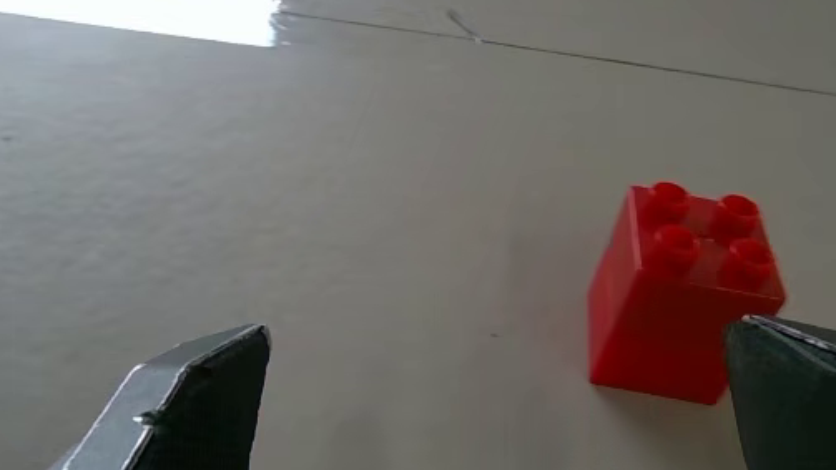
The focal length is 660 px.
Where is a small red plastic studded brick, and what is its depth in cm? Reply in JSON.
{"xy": [688, 266], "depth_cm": 13.4}
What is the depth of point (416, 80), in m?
0.231
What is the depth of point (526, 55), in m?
0.259
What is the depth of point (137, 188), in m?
0.170
